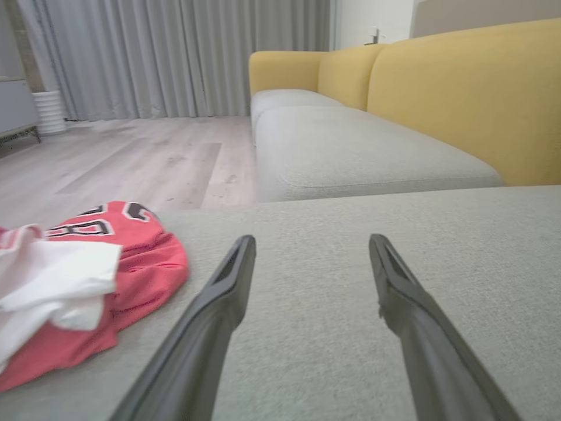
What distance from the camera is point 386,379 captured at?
0.531 ft

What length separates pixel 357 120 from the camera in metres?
1.111

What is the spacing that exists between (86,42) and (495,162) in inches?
152.73

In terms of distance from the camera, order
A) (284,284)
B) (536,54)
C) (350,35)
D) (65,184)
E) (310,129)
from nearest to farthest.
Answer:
(284,284), (536,54), (310,129), (65,184), (350,35)

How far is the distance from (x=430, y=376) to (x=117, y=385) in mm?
191

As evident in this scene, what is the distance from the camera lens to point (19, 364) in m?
0.177

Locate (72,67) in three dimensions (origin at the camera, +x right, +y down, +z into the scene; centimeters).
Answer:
(-217.6, -150.3, 321.5)

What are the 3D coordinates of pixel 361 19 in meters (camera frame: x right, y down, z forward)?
(0.672, -1.594, 2.346)

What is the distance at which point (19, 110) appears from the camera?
7.414 feet

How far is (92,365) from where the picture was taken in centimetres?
19.0

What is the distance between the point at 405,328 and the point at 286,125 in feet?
3.390

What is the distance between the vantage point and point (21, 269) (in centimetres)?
20.9

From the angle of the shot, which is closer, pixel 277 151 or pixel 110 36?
pixel 277 151

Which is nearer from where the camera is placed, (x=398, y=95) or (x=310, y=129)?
(x=310, y=129)

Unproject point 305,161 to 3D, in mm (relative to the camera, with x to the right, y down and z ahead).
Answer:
(59, -114, 663)

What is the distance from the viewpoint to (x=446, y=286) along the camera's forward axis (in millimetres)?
223

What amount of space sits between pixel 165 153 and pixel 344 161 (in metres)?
1.752

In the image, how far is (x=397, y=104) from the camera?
122.8 centimetres

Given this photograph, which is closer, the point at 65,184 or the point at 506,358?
the point at 506,358

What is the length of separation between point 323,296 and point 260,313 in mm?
51

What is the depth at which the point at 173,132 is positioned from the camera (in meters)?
2.753

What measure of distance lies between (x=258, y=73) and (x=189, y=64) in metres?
1.099

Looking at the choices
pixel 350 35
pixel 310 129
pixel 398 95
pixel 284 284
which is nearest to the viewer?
pixel 284 284
